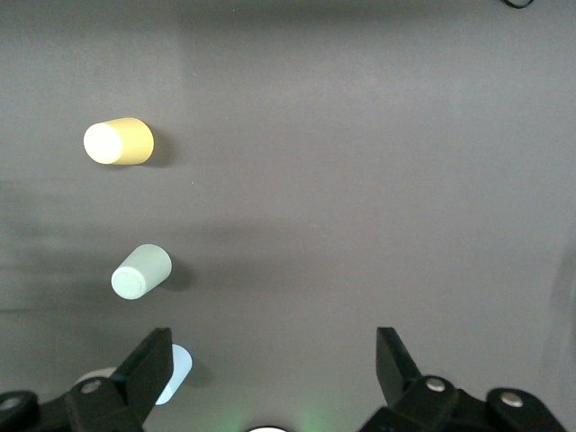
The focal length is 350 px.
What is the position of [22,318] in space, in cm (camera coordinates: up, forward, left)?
(-19.4, 66.3, 51.4)

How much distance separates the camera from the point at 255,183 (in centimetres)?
57.9

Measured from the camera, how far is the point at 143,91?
54.7cm

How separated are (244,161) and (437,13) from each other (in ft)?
1.186

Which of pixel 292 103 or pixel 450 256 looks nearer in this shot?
pixel 292 103

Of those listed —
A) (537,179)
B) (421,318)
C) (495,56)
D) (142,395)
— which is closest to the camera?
(142,395)

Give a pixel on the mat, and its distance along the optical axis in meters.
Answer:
(378,180), 0.569 meters

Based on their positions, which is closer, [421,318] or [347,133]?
[347,133]

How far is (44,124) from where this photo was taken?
0.567 metres

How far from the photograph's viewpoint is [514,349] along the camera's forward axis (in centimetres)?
64.0

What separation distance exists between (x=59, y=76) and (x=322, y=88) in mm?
416

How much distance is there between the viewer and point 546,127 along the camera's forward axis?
0.537 meters

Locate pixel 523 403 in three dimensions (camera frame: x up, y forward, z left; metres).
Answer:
(-0.050, 0.092, -0.062)

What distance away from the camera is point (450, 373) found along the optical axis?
659 mm

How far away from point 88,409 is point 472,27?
0.619 meters

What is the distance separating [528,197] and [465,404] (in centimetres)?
58.3

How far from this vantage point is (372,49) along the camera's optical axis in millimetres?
518

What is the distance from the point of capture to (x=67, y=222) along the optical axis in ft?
2.004
